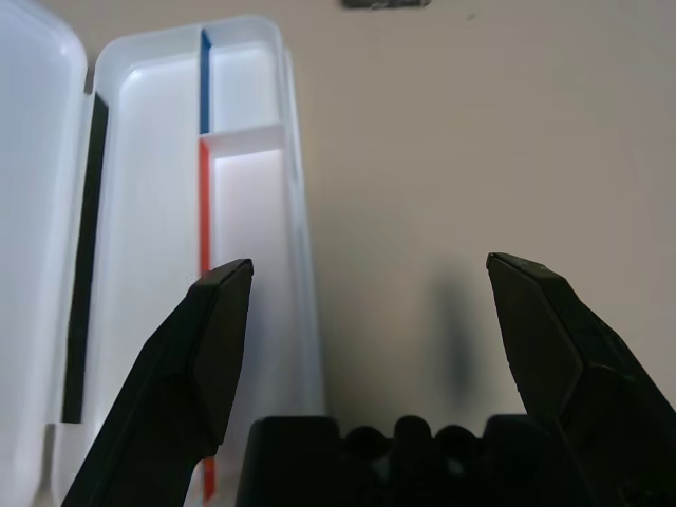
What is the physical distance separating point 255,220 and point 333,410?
0.08 metres

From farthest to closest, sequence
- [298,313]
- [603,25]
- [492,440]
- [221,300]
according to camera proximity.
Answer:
[603,25]
[298,313]
[221,300]
[492,440]

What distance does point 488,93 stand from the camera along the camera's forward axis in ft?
0.58

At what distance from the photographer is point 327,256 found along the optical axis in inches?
6.21

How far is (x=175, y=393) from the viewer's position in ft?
0.25

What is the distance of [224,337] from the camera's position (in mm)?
96

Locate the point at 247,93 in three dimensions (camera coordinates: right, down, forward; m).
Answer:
(-0.040, -0.071, 0.184)

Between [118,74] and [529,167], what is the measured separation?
0.605 feet

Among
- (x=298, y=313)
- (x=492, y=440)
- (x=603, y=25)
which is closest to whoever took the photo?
(x=492, y=440)

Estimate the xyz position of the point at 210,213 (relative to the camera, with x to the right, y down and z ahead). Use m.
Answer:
(-0.050, -0.016, 0.166)

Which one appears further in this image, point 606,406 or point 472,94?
point 472,94

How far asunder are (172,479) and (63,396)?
91mm

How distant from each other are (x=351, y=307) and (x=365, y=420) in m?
0.04

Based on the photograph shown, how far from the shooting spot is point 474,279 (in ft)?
0.49

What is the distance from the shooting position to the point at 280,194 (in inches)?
6.55

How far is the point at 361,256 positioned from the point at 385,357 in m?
0.04

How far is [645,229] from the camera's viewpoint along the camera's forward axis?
15.4 cm

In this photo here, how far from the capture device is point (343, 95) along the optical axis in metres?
0.18

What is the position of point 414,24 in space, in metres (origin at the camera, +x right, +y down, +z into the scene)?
(0.036, -0.108, 0.195)

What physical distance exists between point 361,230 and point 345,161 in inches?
1.24

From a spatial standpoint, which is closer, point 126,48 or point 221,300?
point 221,300

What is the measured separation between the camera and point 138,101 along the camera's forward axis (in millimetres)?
185

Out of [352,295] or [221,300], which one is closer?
[221,300]
